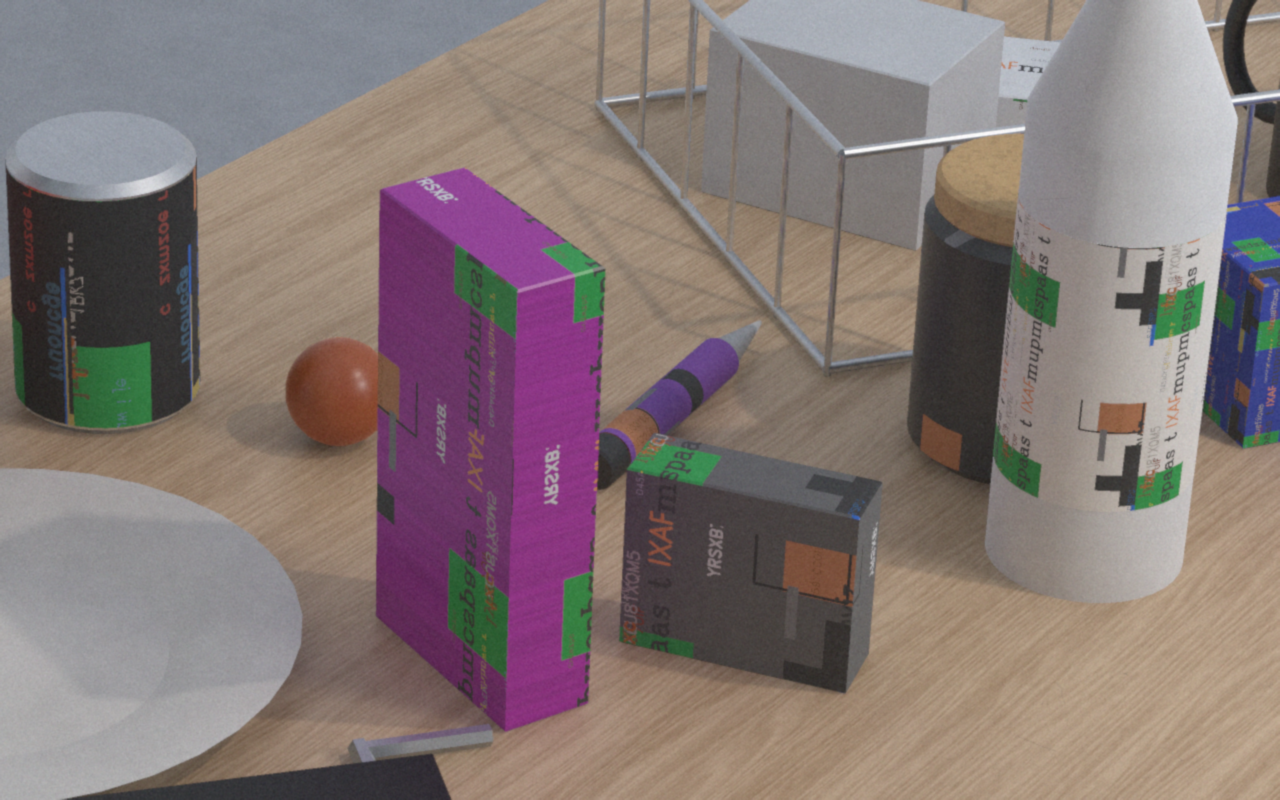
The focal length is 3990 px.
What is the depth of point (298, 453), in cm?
157.6
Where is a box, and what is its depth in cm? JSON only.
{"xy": [487, 444], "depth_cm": 136.8}
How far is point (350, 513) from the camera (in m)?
1.537
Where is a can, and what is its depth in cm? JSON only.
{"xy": [104, 271], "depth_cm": 154.3}
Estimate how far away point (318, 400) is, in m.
1.557
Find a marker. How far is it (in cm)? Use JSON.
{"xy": [670, 401], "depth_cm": 159.0}
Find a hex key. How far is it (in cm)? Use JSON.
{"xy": [421, 743], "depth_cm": 139.3}
